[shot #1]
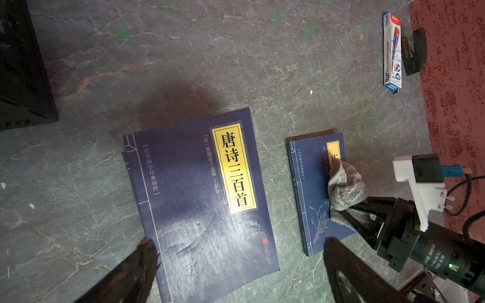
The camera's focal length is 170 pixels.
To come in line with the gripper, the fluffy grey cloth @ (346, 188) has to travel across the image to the left.
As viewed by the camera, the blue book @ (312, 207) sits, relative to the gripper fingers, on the right.
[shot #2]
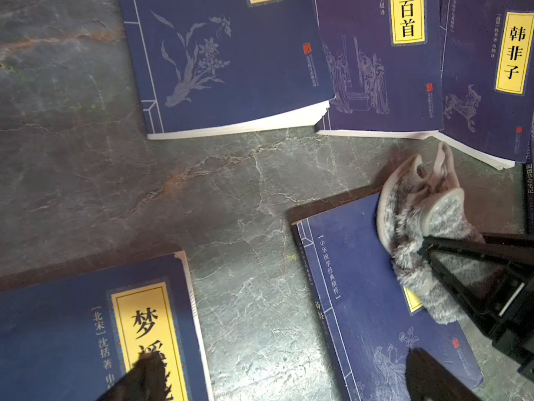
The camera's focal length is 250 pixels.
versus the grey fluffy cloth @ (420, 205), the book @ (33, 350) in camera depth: closer
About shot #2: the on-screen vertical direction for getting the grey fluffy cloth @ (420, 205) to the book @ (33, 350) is down
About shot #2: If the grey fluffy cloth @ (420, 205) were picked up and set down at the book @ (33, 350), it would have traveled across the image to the left.
